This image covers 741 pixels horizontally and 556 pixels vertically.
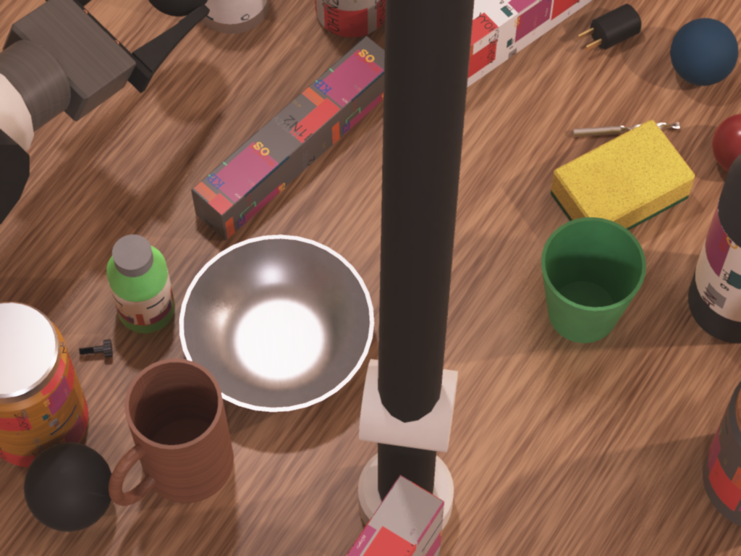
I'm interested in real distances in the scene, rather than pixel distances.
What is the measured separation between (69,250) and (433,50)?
0.706m

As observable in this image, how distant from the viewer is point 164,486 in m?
1.413

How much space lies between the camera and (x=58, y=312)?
59.41 inches

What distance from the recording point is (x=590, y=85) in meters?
1.601

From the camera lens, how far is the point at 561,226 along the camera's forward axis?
1.444 m

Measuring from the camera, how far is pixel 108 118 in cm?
158.9

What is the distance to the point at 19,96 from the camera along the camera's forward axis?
1.347 metres

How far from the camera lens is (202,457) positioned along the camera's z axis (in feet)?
4.478

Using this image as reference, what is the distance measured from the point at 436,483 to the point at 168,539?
0.684ft

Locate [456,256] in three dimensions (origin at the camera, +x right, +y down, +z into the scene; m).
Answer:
(0.070, -0.017, 1.529)

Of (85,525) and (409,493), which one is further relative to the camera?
(85,525)

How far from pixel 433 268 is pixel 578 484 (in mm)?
427

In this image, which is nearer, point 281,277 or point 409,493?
point 409,493

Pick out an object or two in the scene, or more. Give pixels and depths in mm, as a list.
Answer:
- ball (68, 486): 1375 mm

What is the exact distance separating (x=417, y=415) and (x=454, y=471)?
231mm

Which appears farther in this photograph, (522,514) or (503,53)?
(503,53)

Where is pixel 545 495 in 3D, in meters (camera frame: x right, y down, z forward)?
(0.134, 0.167, 1.438)

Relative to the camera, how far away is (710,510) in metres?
1.432
